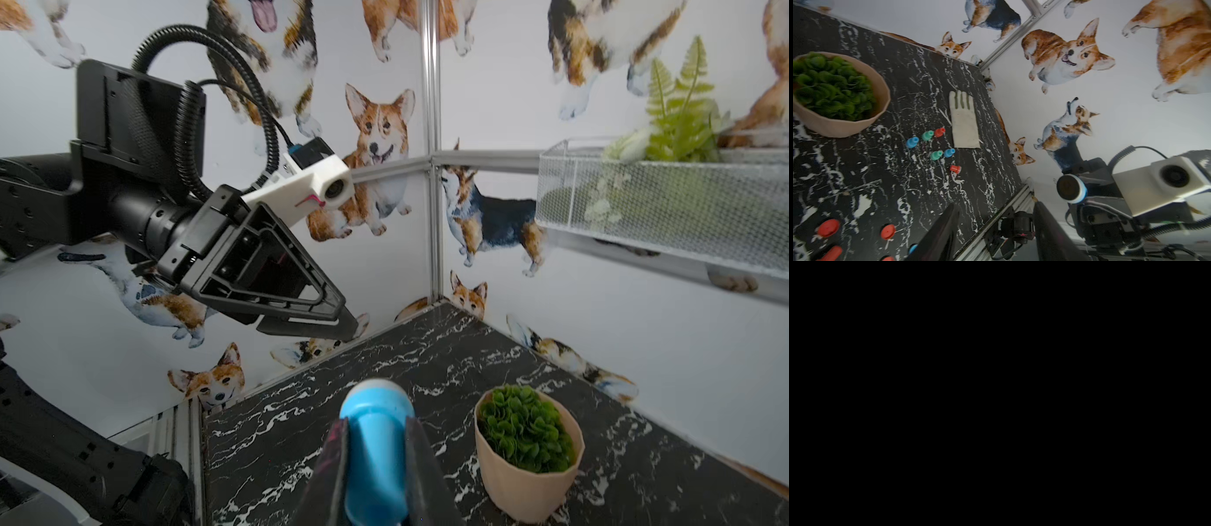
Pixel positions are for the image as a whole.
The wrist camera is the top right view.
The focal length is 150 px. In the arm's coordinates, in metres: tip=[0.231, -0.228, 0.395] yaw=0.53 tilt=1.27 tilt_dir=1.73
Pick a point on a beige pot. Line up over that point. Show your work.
Beige pot: at (838, 129)
Where the gripper would land: (858, 231)
Offset right in the picture ≈ -0.110 m
Offset up in the picture ≈ 0.142 m
Picture right, in the arm's axes = (cos(yaw), sin(yaw)) = (cos(0.53), sin(0.53)) = (0.863, 0.506)
Picture up, in the arm's axes = (-sin(yaw), cos(yaw)) = (-0.506, 0.863)
Move = offset right × picture right + offset up × picture up = -0.110 × (0.863, 0.506) + 0.142 × (-0.506, 0.863) = (-0.167, 0.067) m
Goal = tip + move = (0.231, -0.228) + (-0.167, 0.067) = (0.064, -0.161) m
Distance to move = √((-0.167)² + 0.067²) = 0.180 m
Lined up already (within 0.02 m)? 0.180 ≥ 0.02, so no
